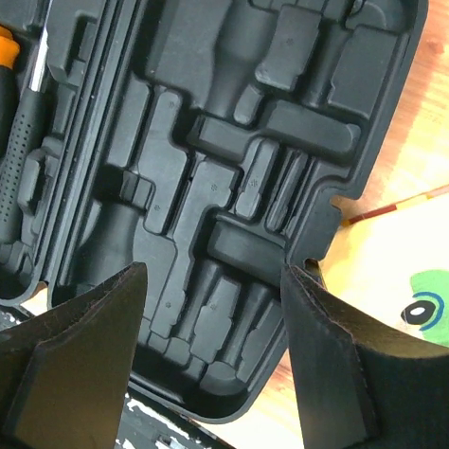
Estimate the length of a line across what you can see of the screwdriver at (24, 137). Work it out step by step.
Real size ≈ 14.1 cm
Edges: (1, 242), (47, 33)
Size in pixels = √((47 − 1)² + (242 − 33)²) = 214 px
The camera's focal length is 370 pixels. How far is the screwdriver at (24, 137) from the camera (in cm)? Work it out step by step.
Depth = focal length × real size / size in pixels = 370 × 14.1 / 214 = 24.4 cm
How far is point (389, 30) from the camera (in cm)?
16.9
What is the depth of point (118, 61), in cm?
20.2
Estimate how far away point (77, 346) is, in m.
0.082
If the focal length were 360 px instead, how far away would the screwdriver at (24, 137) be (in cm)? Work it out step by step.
Depth = focal length × real size / size in pixels = 360 × 14.1 / 214 = 23.7 cm
